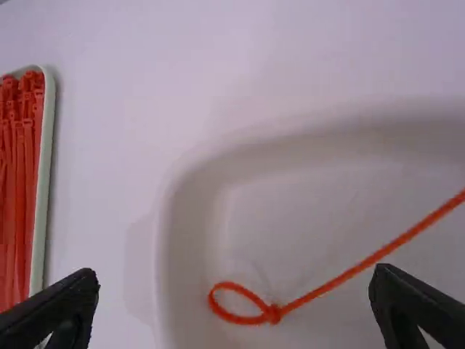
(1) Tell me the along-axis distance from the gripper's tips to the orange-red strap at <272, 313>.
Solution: Roughly 0.048 m ahead of the tips.
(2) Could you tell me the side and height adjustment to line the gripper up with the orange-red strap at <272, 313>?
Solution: Move 0.022 m to the right and 0.075 m down.
